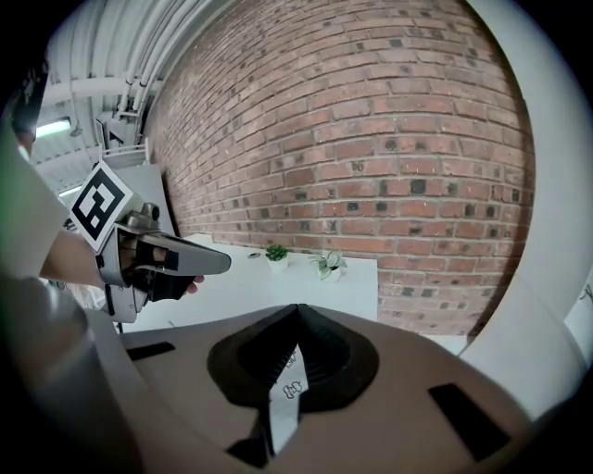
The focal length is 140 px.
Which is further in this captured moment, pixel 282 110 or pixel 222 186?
pixel 222 186

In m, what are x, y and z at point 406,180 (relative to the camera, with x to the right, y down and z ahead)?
(0.295, -0.154, 0.315)

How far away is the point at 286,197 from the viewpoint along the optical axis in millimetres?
505

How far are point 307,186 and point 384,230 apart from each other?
0.947 feet

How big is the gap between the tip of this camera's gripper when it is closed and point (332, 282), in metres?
0.271

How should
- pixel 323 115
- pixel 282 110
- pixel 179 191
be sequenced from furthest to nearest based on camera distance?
pixel 179 191
pixel 282 110
pixel 323 115

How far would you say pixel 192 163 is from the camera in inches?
28.63

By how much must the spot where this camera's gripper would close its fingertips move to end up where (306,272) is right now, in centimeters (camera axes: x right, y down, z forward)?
(2.7, 6.2, 31.6)

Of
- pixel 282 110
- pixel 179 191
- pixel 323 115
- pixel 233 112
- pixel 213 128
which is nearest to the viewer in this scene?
pixel 323 115

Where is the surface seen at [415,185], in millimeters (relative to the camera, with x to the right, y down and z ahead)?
(320, -139, 308)

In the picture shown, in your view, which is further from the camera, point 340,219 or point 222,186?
point 222,186

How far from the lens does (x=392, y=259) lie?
0.404 metres

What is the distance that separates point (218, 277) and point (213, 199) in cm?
49.6

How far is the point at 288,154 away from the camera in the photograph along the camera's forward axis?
1.448 feet

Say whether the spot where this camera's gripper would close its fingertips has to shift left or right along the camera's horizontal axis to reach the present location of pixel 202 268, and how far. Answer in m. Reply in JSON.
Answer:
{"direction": "left", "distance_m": 0.101}

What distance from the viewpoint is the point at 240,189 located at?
1.958ft

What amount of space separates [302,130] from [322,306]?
1.676 feet

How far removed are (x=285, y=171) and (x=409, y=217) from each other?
1.397 ft

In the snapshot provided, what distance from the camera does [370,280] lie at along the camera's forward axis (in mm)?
335

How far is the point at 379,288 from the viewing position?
1.494 feet

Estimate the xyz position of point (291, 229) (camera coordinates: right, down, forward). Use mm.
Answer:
(-32, -25, 544)

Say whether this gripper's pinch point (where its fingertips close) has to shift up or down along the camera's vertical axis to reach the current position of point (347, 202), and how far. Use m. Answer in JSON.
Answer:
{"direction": "up", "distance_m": 0.157}

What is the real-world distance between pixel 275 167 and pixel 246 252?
0.407 meters

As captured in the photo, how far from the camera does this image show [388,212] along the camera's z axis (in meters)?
0.367

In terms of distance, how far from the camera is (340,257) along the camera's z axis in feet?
1.090

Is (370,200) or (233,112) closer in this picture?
(370,200)

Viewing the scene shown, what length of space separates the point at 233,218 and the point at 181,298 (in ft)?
1.486
